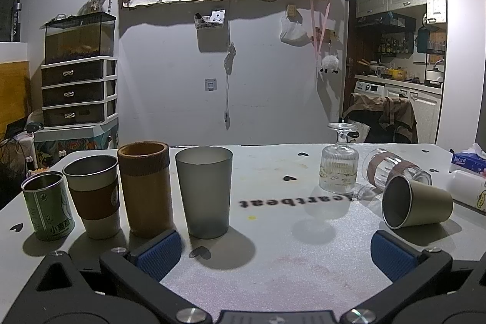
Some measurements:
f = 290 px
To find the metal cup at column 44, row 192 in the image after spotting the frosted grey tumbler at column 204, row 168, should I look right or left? Left
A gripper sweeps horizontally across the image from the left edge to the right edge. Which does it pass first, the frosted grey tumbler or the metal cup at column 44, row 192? The metal cup
